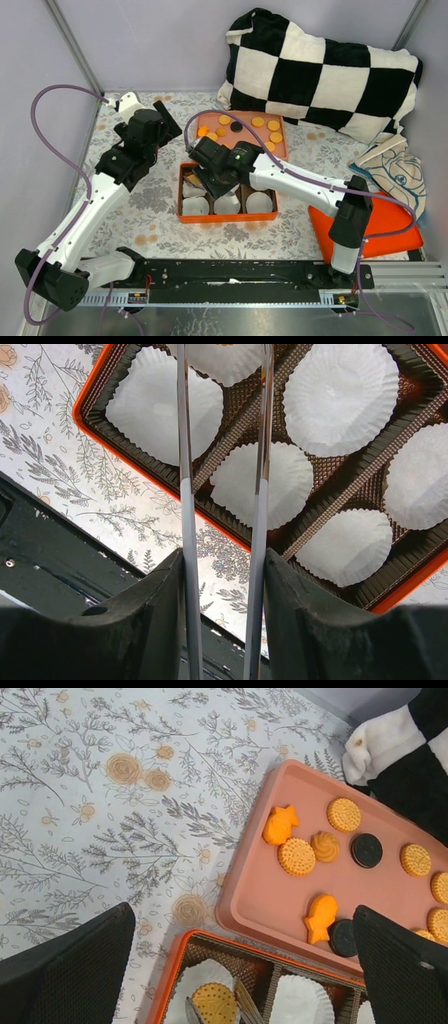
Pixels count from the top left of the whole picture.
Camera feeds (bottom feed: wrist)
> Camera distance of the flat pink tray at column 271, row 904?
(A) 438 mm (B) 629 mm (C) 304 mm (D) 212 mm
A
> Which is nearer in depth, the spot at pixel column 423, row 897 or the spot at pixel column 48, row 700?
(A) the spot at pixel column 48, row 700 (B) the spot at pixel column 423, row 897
A
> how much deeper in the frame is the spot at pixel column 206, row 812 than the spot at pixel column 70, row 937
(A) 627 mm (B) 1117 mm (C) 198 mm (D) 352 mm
D
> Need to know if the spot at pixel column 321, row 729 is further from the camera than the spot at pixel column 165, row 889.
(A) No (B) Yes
B
